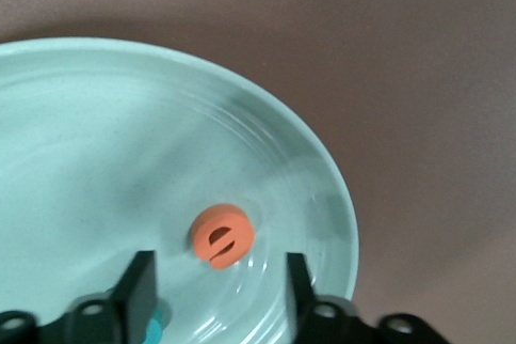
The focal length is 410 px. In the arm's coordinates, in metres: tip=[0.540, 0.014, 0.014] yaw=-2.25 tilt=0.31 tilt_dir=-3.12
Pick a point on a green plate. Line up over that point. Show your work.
Green plate: at (63, 155)
Where the gripper would land: (219, 261)
Offset right in the picture ~ -0.054 m
Offset up in the picture ~ 0.053 m
Picture right, in the arm's axes = (cos(yaw), sin(yaw)) = (cos(-2.25), sin(-2.25)) = (-0.628, -0.778)
Picture up, in the arm's axes = (-sin(yaw), cos(yaw)) = (0.778, -0.628)
Move = offset right * picture right + offset up * picture up = -0.054 * (-0.628, -0.778) + 0.053 * (0.778, -0.628) = (0.075, 0.009) m
New position = tip + move = (0.540, 0.014) + (0.075, 0.009) = (0.615, 0.023) m
Length of the move = sqrt(0.075**2 + 0.009**2) = 0.076 m
Lined up already (within 0.02 m)? 0.076 >= 0.02, so no
